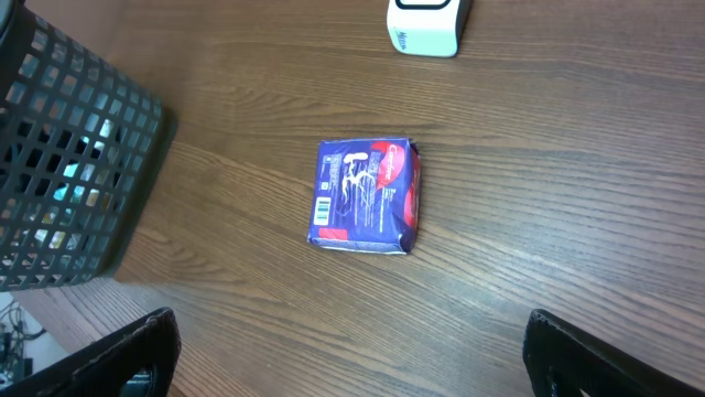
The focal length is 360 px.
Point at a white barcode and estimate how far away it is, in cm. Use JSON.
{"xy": [322, 213], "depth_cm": 42.3}
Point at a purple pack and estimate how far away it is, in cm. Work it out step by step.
Pixel: (368, 169)
Edges: (361, 250), (369, 139)
Span in the image = √((369 - 361)² + (250 - 139)²) = 111 px
Actual span ≈ 12.9 cm
Distance = focal length · actual span / span in the image = 360 · 12.9 / 111 = 41.8 cm
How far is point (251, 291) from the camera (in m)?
0.507
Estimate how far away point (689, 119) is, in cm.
34.1
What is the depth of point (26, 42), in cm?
43.5
